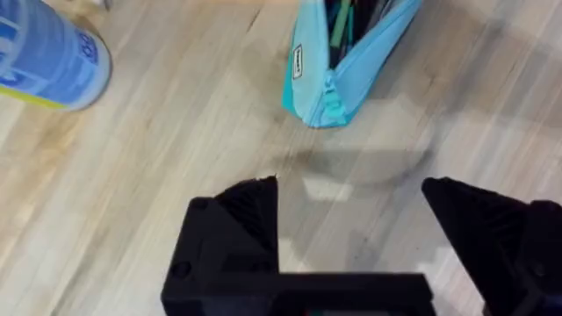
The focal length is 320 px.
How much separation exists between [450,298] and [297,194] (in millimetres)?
182

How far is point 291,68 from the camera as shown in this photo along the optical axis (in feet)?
1.075

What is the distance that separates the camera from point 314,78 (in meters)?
0.285

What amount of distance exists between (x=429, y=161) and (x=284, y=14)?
0.230 metres

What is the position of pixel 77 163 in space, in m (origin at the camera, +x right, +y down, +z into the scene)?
(-0.251, 0.003, 0.400)

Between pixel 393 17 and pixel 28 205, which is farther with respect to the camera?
pixel 28 205

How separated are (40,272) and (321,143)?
14.85 inches

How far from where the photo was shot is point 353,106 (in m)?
0.311

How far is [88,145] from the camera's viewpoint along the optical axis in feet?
1.311

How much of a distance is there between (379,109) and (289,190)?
131mm

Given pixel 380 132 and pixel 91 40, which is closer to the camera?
pixel 380 132

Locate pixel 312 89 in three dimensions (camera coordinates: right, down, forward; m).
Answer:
(0.030, -0.064, 0.288)

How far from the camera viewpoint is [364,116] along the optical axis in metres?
0.345

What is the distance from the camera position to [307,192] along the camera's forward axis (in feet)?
1.140

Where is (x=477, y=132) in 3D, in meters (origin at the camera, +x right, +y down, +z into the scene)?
(0.202, -0.029, 0.324)

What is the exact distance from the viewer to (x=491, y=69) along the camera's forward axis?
0.327 meters

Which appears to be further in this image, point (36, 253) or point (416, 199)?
point (36, 253)

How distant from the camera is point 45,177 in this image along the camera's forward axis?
15.97 inches

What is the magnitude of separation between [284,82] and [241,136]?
7.8 cm

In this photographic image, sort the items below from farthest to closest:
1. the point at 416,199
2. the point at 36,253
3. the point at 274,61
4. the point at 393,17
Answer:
the point at 36,253 > the point at 274,61 > the point at 416,199 > the point at 393,17

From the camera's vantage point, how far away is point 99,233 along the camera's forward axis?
38.5 cm

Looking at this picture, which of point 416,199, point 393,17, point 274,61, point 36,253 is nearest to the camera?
point 393,17

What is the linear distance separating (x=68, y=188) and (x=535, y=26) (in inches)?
21.84
